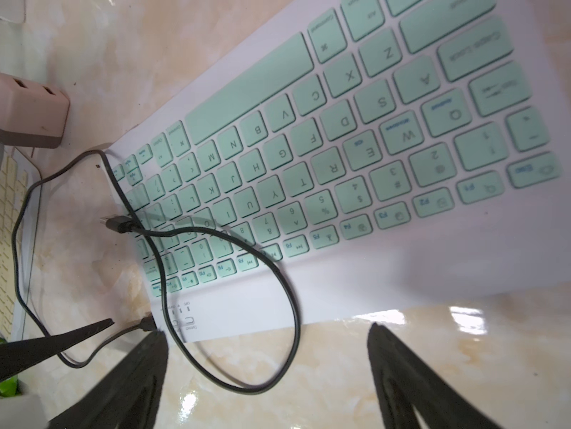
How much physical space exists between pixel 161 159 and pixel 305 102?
10.6cm

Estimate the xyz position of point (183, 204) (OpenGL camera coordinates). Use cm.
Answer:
(-7.1, 0.7, -16.0)

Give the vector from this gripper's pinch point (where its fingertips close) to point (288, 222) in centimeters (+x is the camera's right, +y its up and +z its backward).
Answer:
(0.9, 4.4, -4.3)

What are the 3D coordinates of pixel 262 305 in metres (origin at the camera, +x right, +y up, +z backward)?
(-0.015, -0.054, -0.154)

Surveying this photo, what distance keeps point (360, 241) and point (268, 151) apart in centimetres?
6.8

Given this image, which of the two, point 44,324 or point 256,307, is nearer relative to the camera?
point 256,307

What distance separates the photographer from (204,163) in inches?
5.93

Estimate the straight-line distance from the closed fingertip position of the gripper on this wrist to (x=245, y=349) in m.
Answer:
0.08

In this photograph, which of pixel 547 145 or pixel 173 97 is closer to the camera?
pixel 547 145

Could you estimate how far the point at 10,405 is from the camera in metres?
0.09

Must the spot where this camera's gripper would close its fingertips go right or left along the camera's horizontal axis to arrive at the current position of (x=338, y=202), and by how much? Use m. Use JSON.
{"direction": "right", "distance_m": 0.035}

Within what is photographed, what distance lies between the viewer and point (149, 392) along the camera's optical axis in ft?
0.26

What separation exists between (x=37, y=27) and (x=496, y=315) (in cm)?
38.1

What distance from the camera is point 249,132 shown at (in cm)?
13.9

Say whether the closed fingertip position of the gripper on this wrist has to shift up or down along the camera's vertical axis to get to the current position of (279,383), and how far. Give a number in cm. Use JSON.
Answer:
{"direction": "down", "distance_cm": 5.6}

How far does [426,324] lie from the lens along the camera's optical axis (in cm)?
12.7

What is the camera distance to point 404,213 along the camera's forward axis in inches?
4.77

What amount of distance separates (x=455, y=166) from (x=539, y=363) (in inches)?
3.39

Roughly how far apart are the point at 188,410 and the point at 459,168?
24.4 cm

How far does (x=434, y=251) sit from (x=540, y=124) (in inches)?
2.36

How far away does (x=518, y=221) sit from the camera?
0.11 metres

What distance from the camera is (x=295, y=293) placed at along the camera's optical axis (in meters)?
0.15

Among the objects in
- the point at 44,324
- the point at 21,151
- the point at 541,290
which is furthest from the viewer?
the point at 44,324

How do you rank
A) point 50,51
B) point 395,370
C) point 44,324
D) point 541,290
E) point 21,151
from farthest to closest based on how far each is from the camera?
point 44,324
point 21,151
point 50,51
point 541,290
point 395,370

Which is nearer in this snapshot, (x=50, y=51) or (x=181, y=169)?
(x=181, y=169)

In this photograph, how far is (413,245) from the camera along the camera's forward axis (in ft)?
0.40

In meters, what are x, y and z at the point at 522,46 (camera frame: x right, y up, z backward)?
(0.092, 0.061, -0.099)
